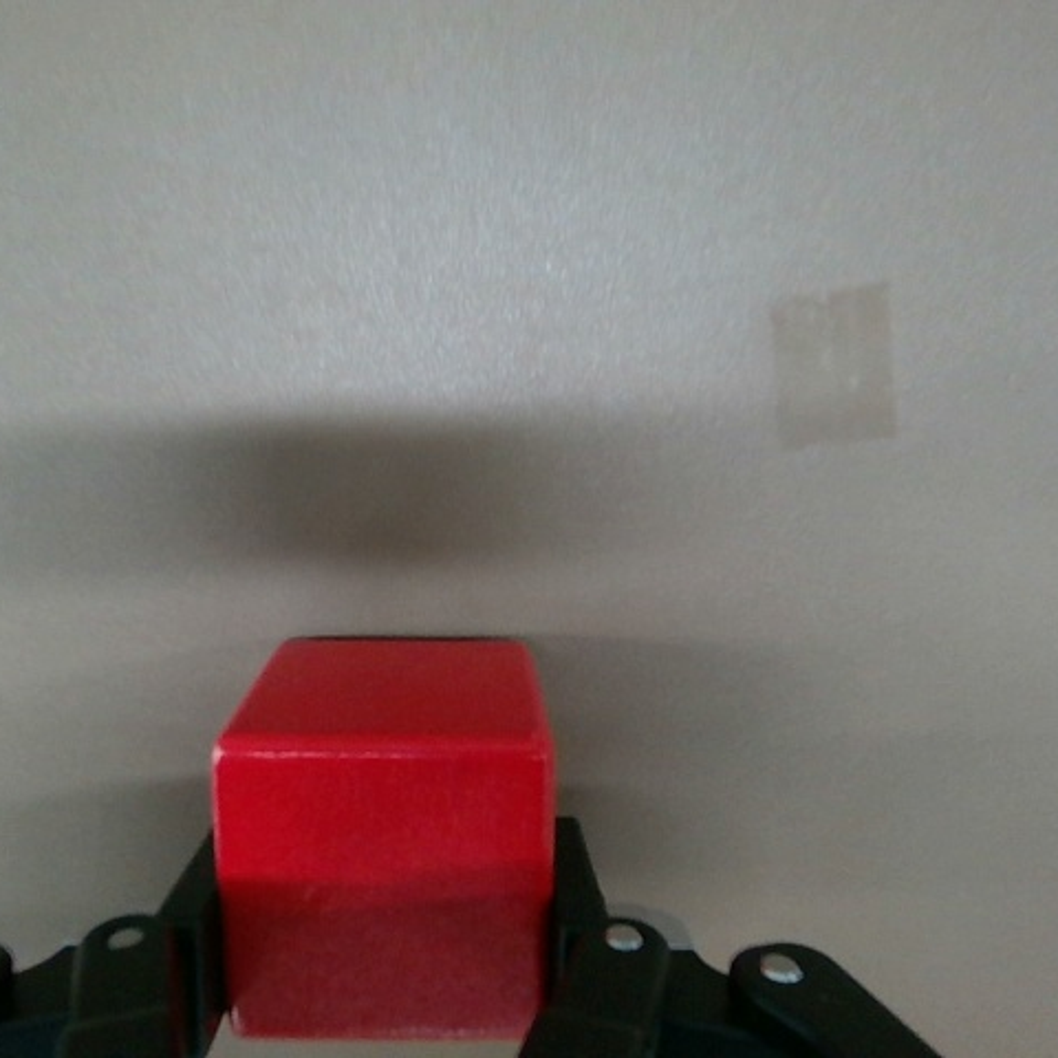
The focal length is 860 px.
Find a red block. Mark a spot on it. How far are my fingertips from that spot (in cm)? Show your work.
Where the fingertips would meet: pixel (396, 861), depth ≈ 16.4 cm
Red block: pixel (382, 765), depth ≈ 12.2 cm
Ahead = object depth − fingertip depth = 12.2 − 16.4 = -4.2 cm
Right of the fingertips ≈ 0.1 cm
Down from the fingertips ≈ -3.0 cm
Straight-line distance = √(ahead² + right² + down²) = √((-4.2)² + 0.1² + (-3.0)²) = 5.2 cm
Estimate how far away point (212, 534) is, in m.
0.17
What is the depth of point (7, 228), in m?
0.15
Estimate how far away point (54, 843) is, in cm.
17.6
